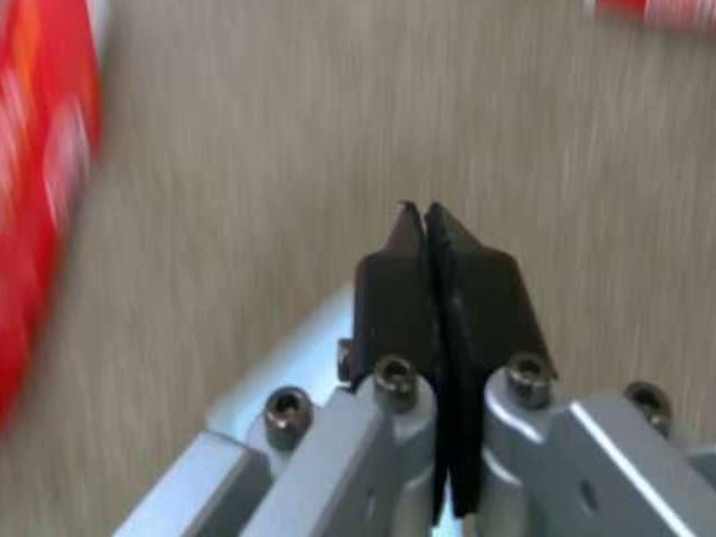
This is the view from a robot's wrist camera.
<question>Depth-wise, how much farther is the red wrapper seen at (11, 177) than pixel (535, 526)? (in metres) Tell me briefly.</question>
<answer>That's about 0.163 meters.</answer>
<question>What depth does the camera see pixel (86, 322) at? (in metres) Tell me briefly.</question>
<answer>I'd estimate 0.244 meters.</answer>
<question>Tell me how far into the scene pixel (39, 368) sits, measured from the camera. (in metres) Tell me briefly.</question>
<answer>It's about 0.240 meters away.</answer>
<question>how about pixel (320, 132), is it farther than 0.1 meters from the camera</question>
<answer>yep</answer>
